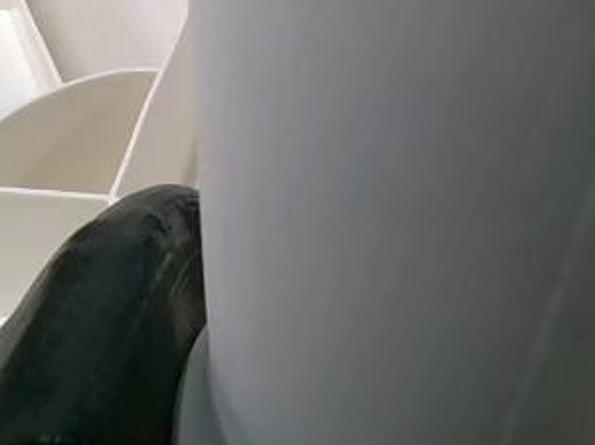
> Tell me the distance from the viewpoint to point (101, 277). Report lengths in centimetres. Roughly is fine. Just the number.
7
> Tell me the distance from the viewpoint to point (145, 420). Report lengths in centimetres. Roughly is fine. Just the number.
7
> Tell me the distance from the viewpoint to point (135, 406). Report lengths in centimetres. Roughly is fine. Just the number.
6
> Tell me the distance from the viewpoint to point (236, 414). Report lengths in centimetres. Roughly is fine. Just the number.
6
> Tell me the distance from the viewpoint to point (157, 250). Report lengths in centimetres. Roughly is fine. Just the number.
7
> Tell me the distance from the viewpoint to point (68, 424). Report lengths in centimetres. Roughly is fine. Just the number.
6
> For this image, determine the depth of point (123, 204). Report lengths in centimetres. Roughly is fine. Just the number.
8
